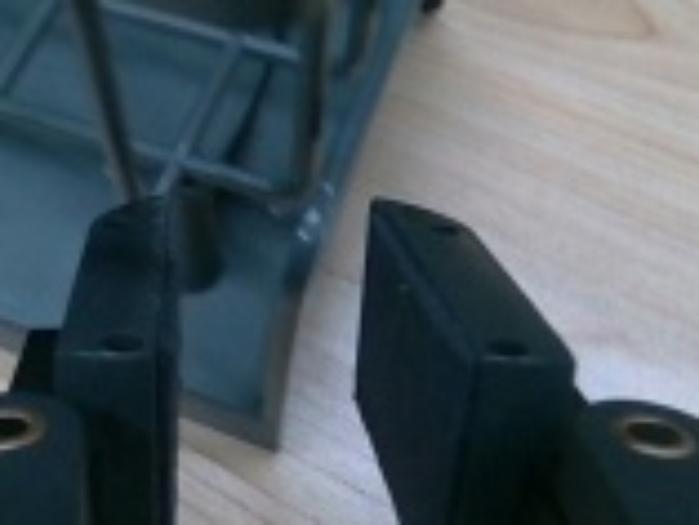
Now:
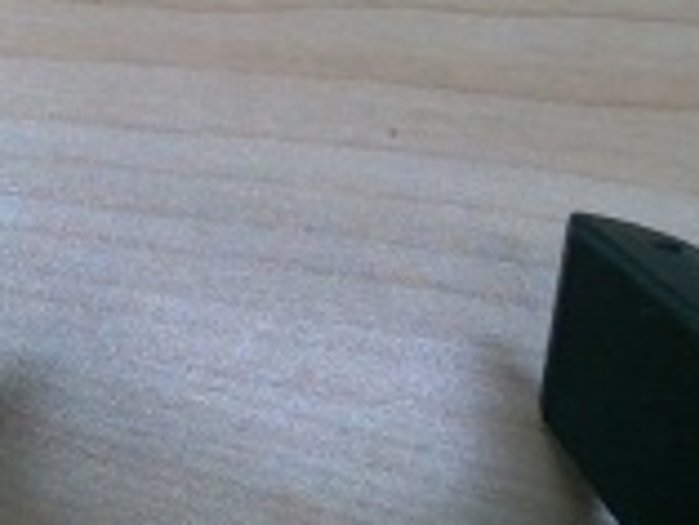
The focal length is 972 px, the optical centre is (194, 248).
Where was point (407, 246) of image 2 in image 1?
out of view
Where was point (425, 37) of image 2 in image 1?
out of view
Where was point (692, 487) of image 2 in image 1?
on the gripper
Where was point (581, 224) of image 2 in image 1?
on the gripper
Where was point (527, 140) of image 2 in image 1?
out of view
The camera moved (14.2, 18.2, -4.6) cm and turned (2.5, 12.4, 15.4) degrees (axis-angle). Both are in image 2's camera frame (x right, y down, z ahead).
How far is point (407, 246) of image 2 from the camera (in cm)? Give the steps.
Match in image 1: out of view, so can't triangulate
Depth ≈ 11.7 cm
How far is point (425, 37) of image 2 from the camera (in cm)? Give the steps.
Match in image 1: out of view, so can't triangulate
Depth ≈ 13.3 cm
